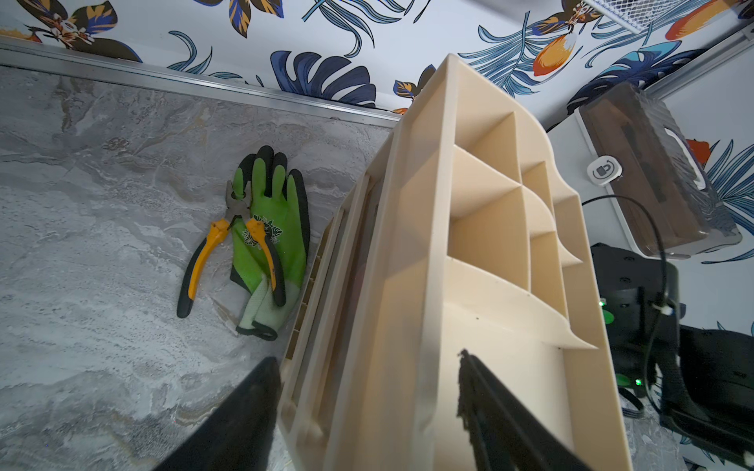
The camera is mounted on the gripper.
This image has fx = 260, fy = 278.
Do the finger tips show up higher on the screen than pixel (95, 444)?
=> Yes.
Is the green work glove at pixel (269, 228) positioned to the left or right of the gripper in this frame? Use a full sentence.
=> In the photo, the green work glove at pixel (269, 228) is found to the left of the gripper.
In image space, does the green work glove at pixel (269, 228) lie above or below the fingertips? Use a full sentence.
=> The green work glove at pixel (269, 228) appears above the fingertips in the picture.
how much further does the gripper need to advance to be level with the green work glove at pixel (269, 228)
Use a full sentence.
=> Looking down the gripper's axis, the fingertips are behind the green work glove at pixel (269, 228) by 24.4 centimetres.
